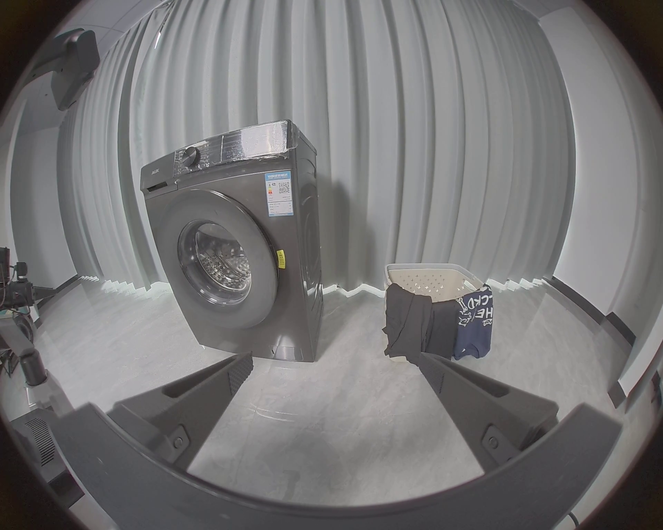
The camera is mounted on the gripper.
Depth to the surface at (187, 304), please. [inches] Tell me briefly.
Estimated at 22.3 inches.
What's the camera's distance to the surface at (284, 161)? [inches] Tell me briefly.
That's 15.1 inches.
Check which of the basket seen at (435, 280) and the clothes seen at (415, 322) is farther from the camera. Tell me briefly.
The basket is the more distant one.
